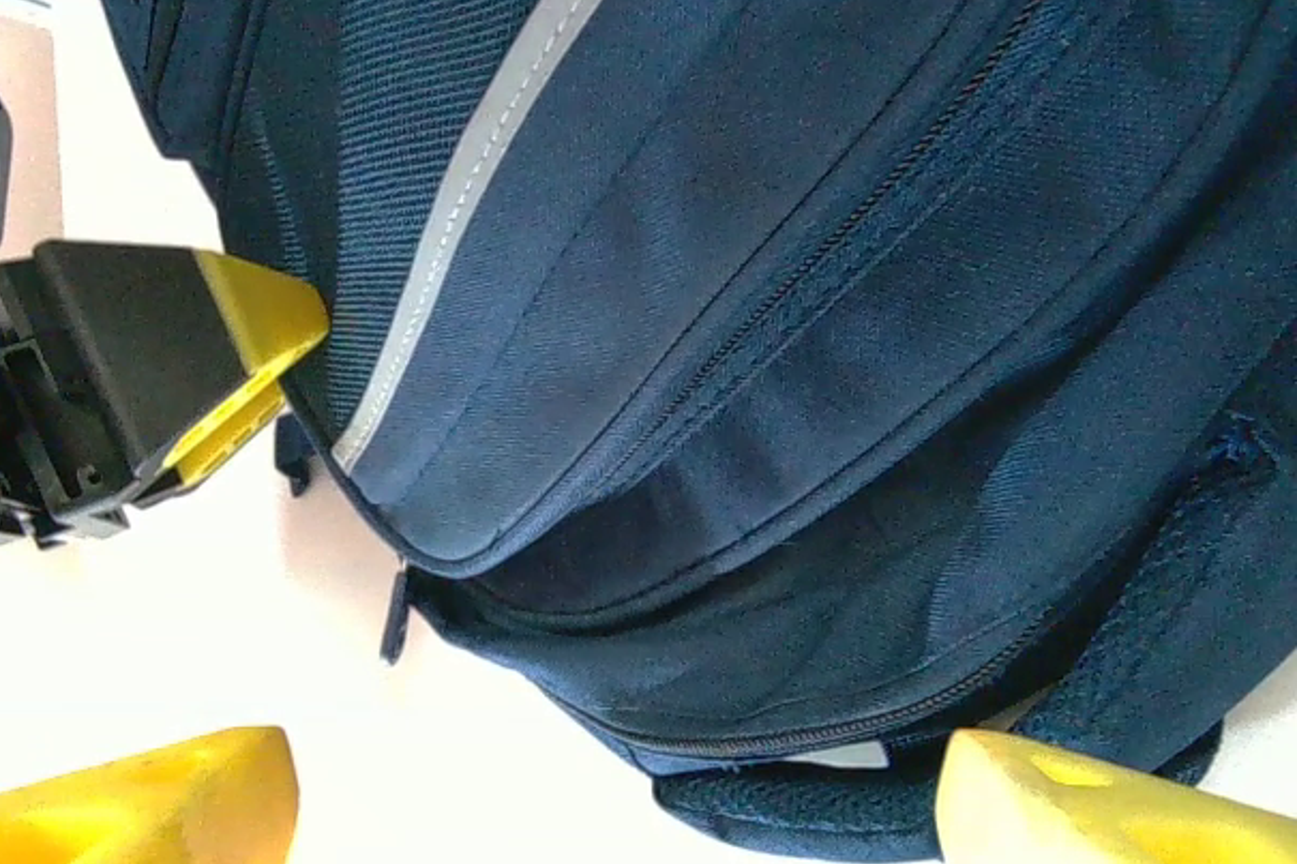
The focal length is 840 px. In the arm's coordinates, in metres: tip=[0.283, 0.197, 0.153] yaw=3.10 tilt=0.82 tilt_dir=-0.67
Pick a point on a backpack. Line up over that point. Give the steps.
Backpack: pixel (837, 425)
Spot straight below the gripper: (924, 641)
Gap right in the image ~ -0.008 m
Gap up in the image ~ 0.041 m
Image right, in the arm's axes = (cos(yaw), sin(yaw)) = (cos(3.10), sin(3.10)) = (-0.999, 0.042)
Image up, in the arm's axes = (-sin(yaw), cos(yaw)) = (-0.042, -0.999)
Move = gap right * image right + gap up * image up = -0.008 * (-0.999, 0.042) + 0.041 * (-0.042, -0.999) = (0.006, -0.041) m
New position = tip + move = (0.283, 0.197) + (0.006, -0.041) = (0.289, 0.156) m
Distance to move = sqrt(0.006**2 + (-0.041)**2) = 0.041 m
Lined up before moving (within 0.02 m)? 0.041 >= 0.02, so no
